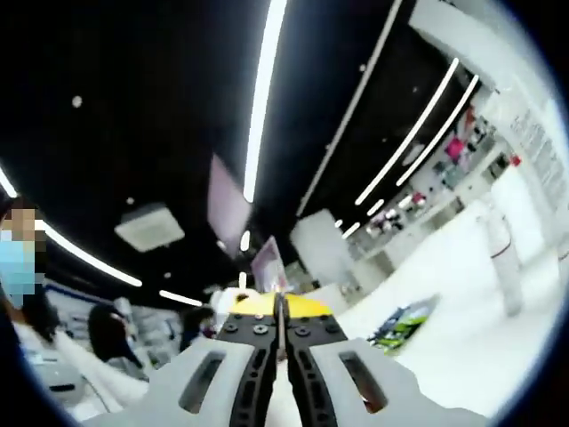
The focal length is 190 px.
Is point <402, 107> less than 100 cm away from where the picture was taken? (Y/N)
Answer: N
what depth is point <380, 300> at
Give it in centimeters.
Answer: ~47.8 cm
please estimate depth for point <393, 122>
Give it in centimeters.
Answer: ~312.3 cm
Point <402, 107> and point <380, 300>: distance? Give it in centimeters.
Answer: ~393.8 cm
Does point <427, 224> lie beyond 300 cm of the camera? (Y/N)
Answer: N
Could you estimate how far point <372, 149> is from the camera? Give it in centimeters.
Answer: ~369.0 cm
